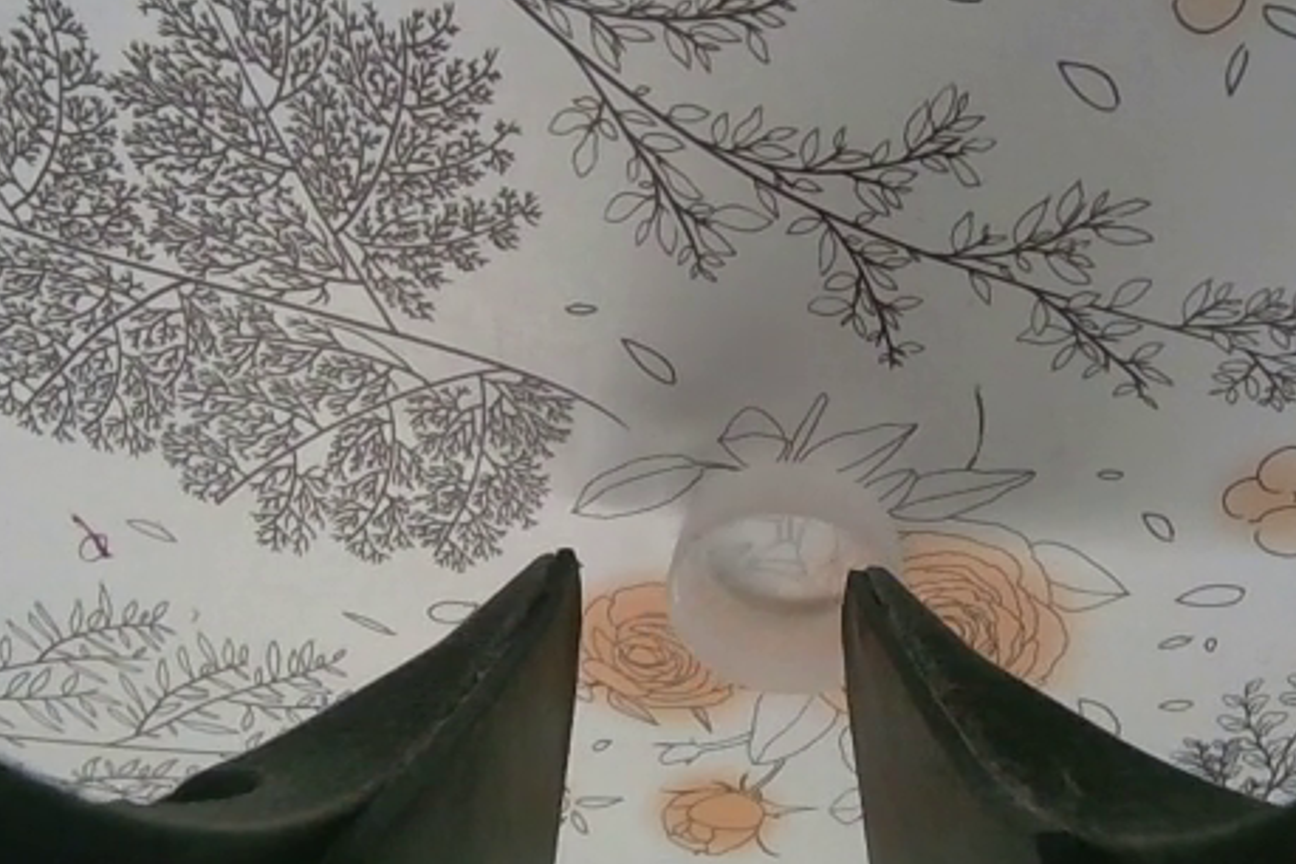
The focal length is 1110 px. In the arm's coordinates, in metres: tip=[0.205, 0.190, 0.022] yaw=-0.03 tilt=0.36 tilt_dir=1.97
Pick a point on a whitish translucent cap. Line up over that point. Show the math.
Whitish translucent cap: at (777, 577)
Going straight down, the gripper lands at: (724, 529)
Offset right in the image: about 0.008 m
Offset up in the image: about -0.008 m
Image right, in the arm's axes = (cos(yaw), sin(yaw)) = (cos(-0.03), sin(-0.03)) = (1.000, -0.030)
Image up, in the arm's axes = (-sin(yaw), cos(yaw)) = (0.030, 1.000)
Move = offset right * image right + offset up * image up = 0.008 * (1.000, -0.030) + (-0.008) * (0.030, 1.000) = (0.008, -0.008) m
Goal = tip + move = (0.205, 0.190) + (0.008, -0.008) = (0.213, 0.182) m
Length of the move = sqrt(0.008^2 + (-0.008)^2) = 0.011 m
Lined up before the move (within 0.02 m)? 0.011 < 0.02, so yes
